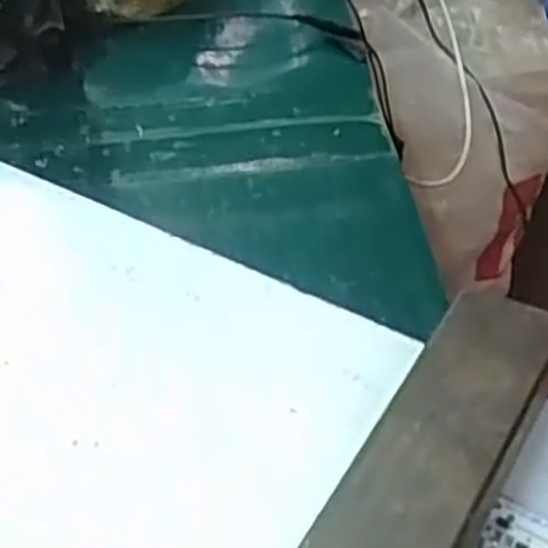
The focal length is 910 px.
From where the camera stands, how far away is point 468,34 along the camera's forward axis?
2.556 ft

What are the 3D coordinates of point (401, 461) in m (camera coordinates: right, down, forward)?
(0.029, 0.042, 0.208)

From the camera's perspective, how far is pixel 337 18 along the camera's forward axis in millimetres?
417

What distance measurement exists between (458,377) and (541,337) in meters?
0.025

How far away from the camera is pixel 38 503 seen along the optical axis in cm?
22.1

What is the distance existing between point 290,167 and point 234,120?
38 mm

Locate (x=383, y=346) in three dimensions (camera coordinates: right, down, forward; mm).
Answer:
(30, 20, 249)

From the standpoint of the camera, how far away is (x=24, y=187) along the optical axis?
295 millimetres

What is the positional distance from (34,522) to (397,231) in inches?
6.61

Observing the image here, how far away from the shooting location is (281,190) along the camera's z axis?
343 mm

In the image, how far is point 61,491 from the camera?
22.4 cm

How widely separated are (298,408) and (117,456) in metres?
0.047

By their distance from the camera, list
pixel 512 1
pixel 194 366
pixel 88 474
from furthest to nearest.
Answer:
pixel 512 1 > pixel 194 366 > pixel 88 474

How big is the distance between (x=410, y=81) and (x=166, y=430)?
484 mm

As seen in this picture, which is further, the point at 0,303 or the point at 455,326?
the point at 0,303

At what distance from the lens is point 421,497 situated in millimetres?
202

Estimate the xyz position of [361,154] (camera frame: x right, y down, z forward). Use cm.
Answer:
(3.4, -4.7, 35.7)

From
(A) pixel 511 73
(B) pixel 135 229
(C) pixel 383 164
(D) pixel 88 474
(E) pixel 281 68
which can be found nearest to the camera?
(D) pixel 88 474

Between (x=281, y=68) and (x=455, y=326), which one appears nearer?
(x=455, y=326)

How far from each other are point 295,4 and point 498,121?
39.9cm

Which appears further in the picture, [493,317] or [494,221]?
[494,221]

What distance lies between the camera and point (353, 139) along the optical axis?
36.4cm

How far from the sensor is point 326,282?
12.24 inches
